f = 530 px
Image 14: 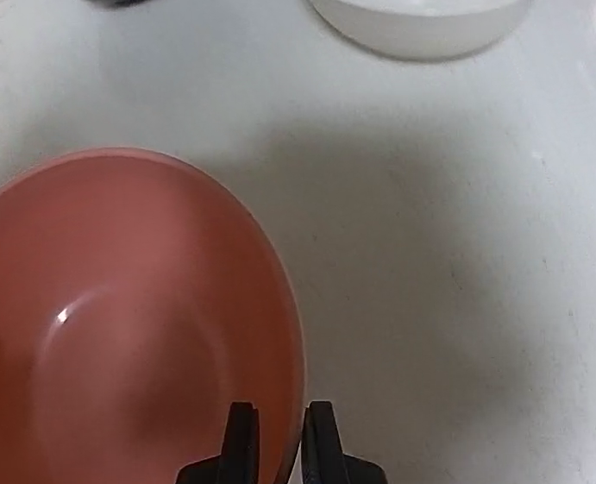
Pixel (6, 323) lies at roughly sixteen centimetres from the camera.
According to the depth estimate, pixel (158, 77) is twenty-eight centimetres from the camera.
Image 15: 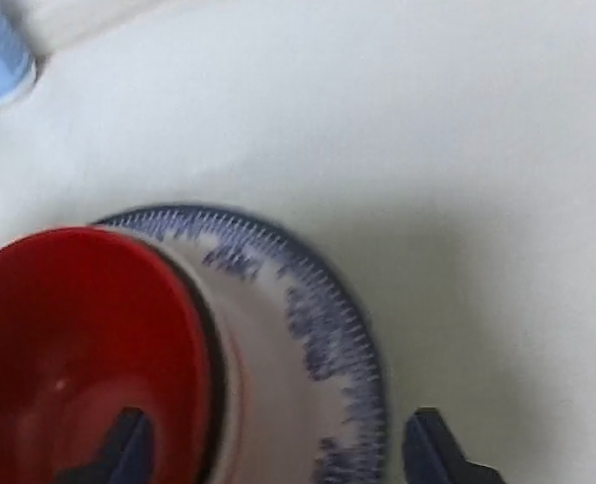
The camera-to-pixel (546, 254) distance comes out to twenty-three centimetres.
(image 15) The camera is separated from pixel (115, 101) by thirty-seven centimetres.
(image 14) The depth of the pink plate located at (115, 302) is seventeen centimetres.
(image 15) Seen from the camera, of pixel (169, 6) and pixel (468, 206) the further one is pixel (169, 6).
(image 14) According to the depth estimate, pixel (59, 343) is seventeen centimetres from the camera.
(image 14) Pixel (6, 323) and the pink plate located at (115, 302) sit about four centimetres from each other.
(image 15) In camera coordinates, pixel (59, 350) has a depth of nineteen centimetres.
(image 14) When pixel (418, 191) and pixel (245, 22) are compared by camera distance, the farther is pixel (245, 22).
